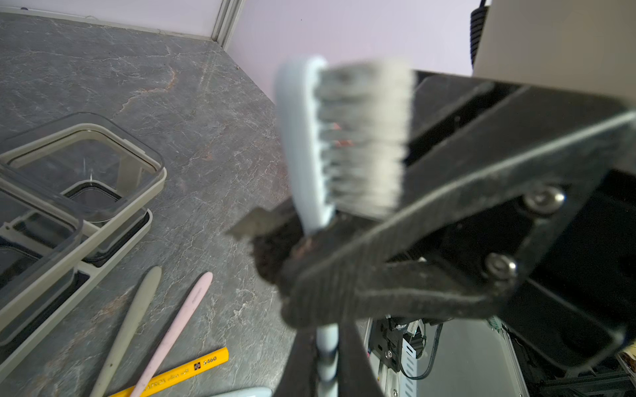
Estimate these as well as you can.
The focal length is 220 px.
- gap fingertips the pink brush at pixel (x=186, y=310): 8.7 inches
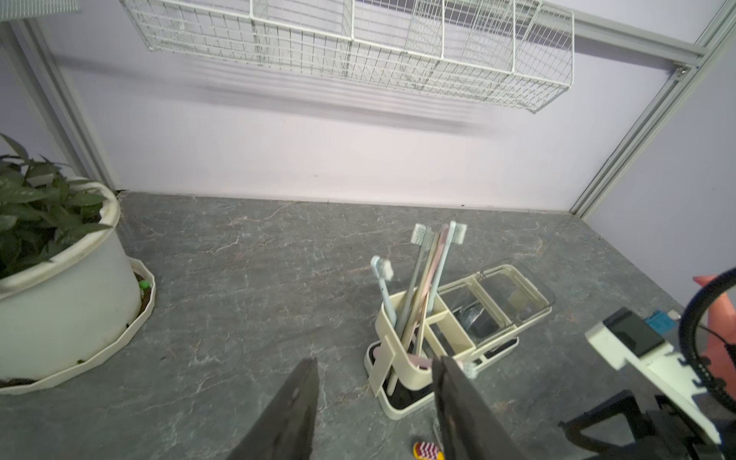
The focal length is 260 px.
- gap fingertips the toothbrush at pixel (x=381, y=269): 4.9 inches
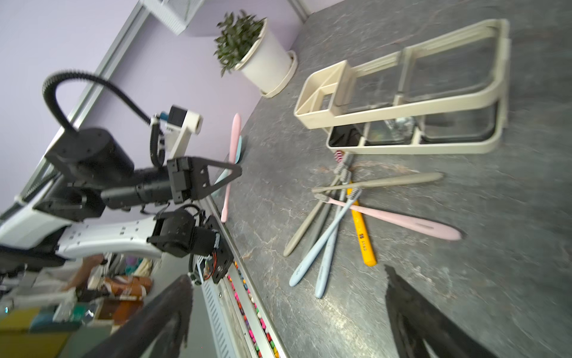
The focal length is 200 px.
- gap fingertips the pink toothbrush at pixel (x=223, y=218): 13.8 inches
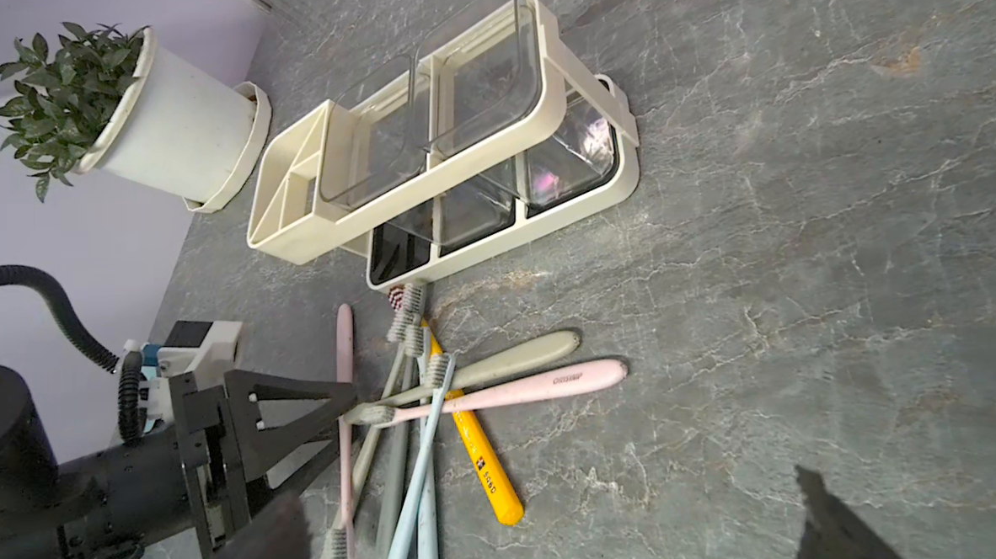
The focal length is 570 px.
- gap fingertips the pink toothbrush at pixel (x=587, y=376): 8.6 inches
